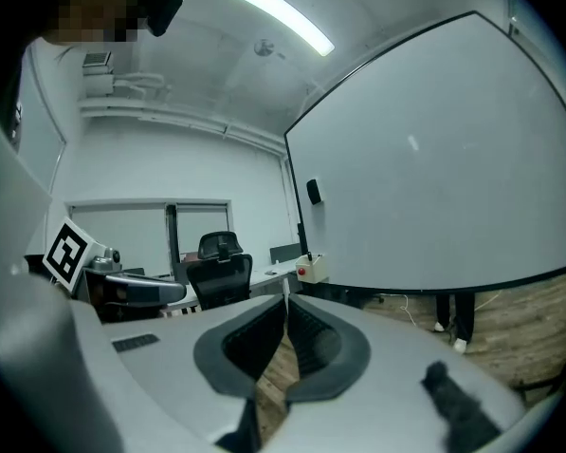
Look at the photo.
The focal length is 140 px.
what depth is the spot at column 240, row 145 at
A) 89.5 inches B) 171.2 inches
A)
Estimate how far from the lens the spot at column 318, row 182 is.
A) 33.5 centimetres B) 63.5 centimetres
B)
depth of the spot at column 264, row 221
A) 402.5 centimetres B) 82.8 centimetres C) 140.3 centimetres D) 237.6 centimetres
D)
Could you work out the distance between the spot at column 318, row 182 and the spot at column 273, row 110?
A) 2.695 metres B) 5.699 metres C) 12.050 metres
A)
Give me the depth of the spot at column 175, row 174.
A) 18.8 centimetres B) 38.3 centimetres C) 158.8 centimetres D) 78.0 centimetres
C)
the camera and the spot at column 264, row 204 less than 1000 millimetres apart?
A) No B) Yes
A)
